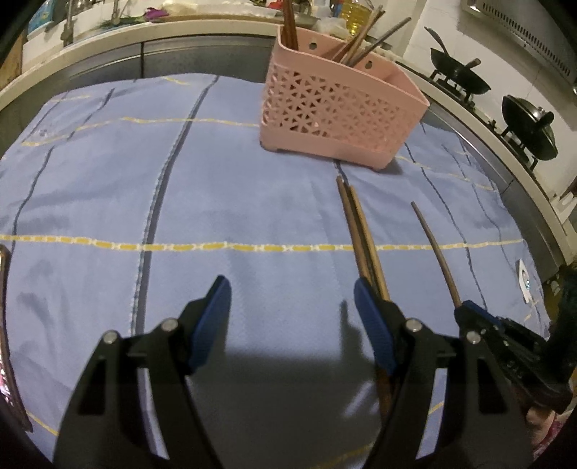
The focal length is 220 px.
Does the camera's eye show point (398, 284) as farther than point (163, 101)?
No

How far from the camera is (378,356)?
7.8 cm

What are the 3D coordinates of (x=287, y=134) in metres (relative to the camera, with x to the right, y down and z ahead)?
(-0.004, -0.089, 0.199)

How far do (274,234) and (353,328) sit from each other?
0.086m

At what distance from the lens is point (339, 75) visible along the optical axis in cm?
14.8

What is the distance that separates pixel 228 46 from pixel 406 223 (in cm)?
60.1

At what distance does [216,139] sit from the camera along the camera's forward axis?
198 mm

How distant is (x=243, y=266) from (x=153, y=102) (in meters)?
0.250

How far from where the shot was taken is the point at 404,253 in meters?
0.187

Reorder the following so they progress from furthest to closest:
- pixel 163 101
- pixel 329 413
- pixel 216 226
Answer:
pixel 163 101 > pixel 216 226 > pixel 329 413

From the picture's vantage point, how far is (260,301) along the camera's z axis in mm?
129

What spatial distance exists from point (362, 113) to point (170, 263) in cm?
20.2

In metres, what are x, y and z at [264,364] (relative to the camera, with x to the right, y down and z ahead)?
(-0.016, 0.077, 0.108)

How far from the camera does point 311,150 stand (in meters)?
0.217

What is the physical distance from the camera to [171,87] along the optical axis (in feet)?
0.812

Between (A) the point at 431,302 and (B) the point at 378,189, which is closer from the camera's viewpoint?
(A) the point at 431,302

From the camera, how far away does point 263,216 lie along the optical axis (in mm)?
164
